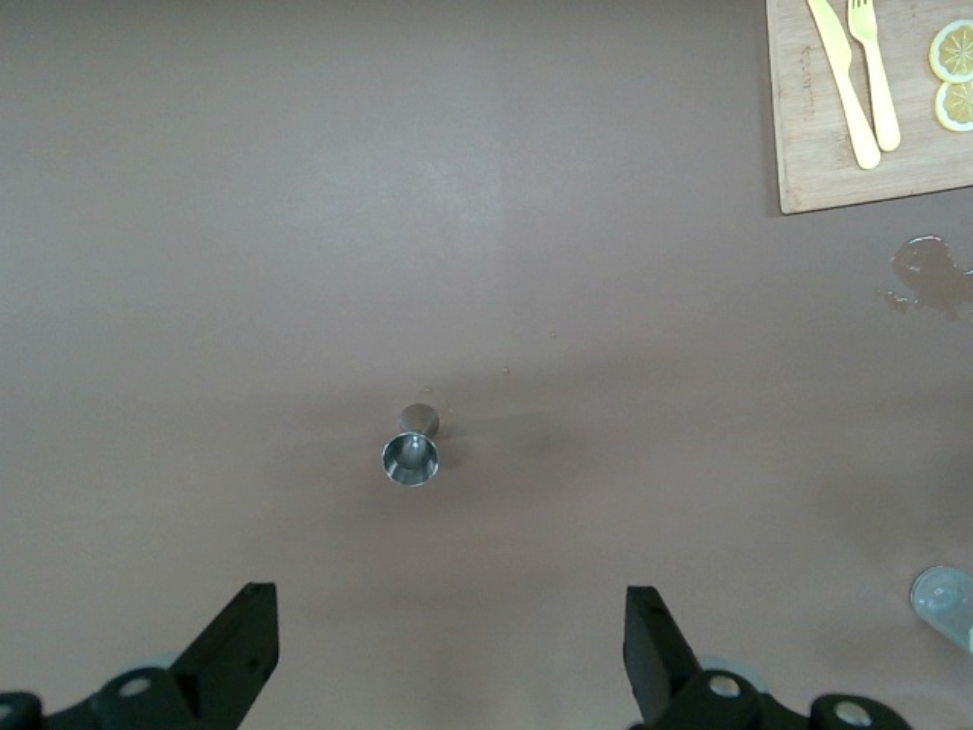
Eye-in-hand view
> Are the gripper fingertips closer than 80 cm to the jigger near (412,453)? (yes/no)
Yes.
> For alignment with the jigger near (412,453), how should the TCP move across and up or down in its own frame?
Left by 5.9 cm; down by 4.1 cm.
